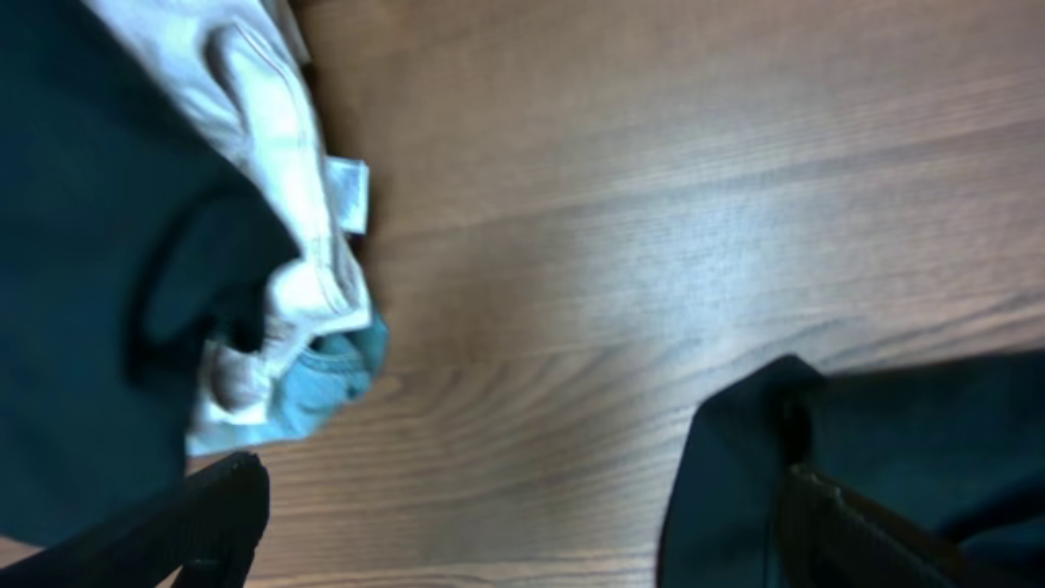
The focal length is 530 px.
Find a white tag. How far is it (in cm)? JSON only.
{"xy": [346, 170], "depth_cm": 28.1}
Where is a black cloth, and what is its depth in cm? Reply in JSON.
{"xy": [147, 242], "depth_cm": 21.0}
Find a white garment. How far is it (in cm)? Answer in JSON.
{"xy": [208, 46], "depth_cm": 24.9}
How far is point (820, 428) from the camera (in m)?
0.295
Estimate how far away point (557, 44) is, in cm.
32.9
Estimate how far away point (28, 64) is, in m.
0.220
